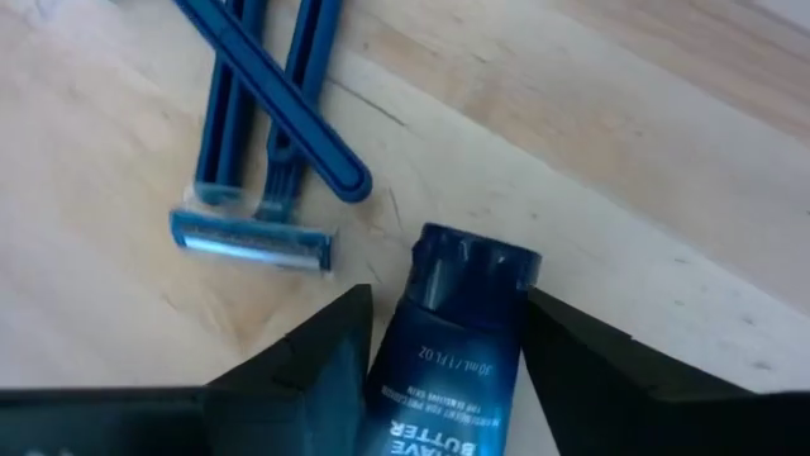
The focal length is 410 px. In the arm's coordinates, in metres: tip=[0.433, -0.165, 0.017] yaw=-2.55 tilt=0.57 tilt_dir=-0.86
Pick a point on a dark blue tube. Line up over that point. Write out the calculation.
Dark blue tube: pixel (439, 386)
Spot straight below the gripper: (446, 303)
Gap right in the picture ≈ -0.001 m
Gap up in the picture ≈ -0.018 m
Picture right, in the arm's axes = (cos(yaw), sin(yaw)) = (cos(-2.55), sin(-2.55)) = (-0.830, -0.558)
Picture up, in the arm's axes = (-sin(yaw), cos(yaw)) = (0.558, -0.830)
Move = gap right × picture right + gap up × picture up = -0.001 × (-0.830, -0.558) + (-0.018) × (0.558, -0.830) = (-0.009, 0.015) m
New position = tip + move = (0.433, -0.165) + (-0.009, 0.015) = (0.424, -0.150) m
Length of the move = √((-0.009)² + 0.015²) = 0.017 m
Lined up before moving (within 0.02 m)? 0.017 < 0.02, so yes
